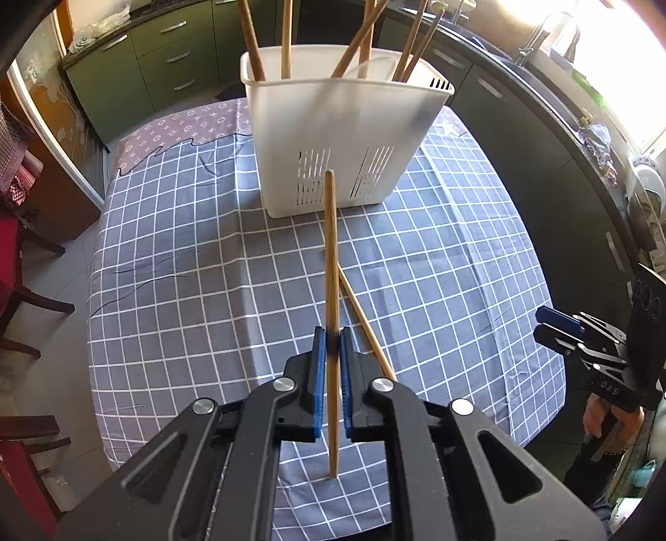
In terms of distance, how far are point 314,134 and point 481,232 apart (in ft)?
0.827

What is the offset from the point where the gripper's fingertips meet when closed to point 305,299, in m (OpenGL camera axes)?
(-0.023, 0.011, -0.101)

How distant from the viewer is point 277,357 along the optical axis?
21.1cm

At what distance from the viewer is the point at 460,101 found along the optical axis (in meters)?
0.623

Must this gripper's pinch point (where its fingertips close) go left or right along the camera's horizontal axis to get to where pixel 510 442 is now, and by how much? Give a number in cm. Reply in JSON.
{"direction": "right", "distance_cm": 5.0}

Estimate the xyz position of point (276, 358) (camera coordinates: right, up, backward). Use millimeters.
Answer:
(-47, -75, -211)

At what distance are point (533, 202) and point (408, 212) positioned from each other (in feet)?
2.148

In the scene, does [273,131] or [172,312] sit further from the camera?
[172,312]

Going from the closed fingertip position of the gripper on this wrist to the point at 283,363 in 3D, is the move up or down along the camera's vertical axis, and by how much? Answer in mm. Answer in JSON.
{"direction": "down", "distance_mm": 44}

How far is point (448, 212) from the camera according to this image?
28.8 centimetres

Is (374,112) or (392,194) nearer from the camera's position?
(374,112)

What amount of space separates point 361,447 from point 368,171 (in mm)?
247

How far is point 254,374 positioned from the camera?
20.3 cm

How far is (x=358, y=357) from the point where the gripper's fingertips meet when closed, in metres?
0.036

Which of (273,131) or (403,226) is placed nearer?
(273,131)

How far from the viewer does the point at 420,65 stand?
0.149 m

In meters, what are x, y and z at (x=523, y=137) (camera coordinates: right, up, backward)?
(0.563, 0.395, -0.514)

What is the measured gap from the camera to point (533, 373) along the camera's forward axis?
23.5 centimetres

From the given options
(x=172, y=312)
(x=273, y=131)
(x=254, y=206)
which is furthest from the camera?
(x=254, y=206)

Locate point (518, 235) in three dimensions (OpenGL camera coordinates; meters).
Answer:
(0.275, 0.054, -0.302)

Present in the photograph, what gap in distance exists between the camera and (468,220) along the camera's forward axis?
0.292m

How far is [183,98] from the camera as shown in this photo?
1.158 metres

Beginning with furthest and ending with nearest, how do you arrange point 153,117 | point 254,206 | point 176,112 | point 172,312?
point 176,112 > point 153,117 > point 254,206 > point 172,312

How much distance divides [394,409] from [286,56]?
8.13 inches

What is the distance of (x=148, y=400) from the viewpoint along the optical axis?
0.176 metres

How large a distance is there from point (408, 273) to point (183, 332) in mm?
229

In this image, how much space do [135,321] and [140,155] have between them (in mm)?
239
